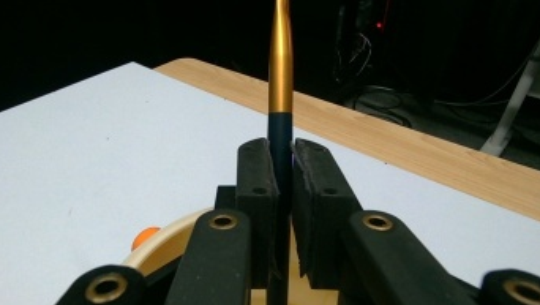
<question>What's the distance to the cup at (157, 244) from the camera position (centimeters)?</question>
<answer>10.2 centimeters</answer>
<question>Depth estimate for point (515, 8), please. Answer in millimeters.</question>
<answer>1506 millimeters</answer>
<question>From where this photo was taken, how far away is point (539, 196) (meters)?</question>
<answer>0.306 meters</answer>
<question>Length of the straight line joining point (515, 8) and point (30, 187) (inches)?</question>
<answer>72.9 inches</answer>
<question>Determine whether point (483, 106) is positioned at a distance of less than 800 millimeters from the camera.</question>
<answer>no</answer>
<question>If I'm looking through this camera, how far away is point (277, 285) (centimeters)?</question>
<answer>9.7 centimeters</answer>
